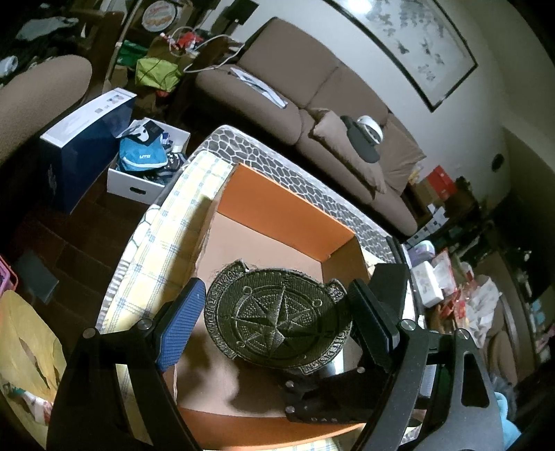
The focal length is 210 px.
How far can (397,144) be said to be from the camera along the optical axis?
1513mm

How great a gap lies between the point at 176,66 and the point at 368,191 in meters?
1.30

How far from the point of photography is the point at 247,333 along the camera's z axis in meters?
0.10

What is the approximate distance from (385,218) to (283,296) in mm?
1496

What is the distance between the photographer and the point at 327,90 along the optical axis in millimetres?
1322

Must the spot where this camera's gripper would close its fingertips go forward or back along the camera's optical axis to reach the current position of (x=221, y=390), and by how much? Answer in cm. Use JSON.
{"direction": "forward", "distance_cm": 4.0}

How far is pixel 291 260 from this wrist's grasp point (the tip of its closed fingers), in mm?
229

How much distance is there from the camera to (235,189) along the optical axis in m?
0.29

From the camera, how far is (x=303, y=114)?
1.28m

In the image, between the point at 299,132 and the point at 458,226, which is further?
the point at 458,226

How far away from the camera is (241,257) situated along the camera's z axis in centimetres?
29.8

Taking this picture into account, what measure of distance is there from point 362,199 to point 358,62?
118.2cm

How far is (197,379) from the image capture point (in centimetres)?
16.4

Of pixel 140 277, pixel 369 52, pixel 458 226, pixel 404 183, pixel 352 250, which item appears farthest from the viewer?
pixel 458 226

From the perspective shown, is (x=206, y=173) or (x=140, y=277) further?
(x=206, y=173)

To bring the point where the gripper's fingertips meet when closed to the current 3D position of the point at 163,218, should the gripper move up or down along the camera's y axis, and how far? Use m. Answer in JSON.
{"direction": "up", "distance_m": 0.041}

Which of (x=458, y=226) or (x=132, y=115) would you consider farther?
(x=458, y=226)

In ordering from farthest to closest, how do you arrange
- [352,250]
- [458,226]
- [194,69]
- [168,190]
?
1. [458,226]
2. [194,69]
3. [352,250]
4. [168,190]

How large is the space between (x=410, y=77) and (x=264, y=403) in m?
2.25

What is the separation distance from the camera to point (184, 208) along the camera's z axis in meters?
0.28

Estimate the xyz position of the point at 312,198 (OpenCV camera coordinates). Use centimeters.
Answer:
(9.7, -6.5, 56.0)

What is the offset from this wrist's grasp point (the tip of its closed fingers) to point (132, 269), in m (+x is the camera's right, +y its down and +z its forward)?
(-0.155, 0.015, 0.061)

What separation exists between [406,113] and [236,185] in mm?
2065

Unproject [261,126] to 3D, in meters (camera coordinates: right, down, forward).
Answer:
(-0.068, -0.467, 0.955)

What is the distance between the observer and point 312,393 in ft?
0.44

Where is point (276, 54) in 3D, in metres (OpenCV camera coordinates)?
(0.008, -1.179, 1.157)

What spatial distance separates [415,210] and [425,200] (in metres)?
0.55
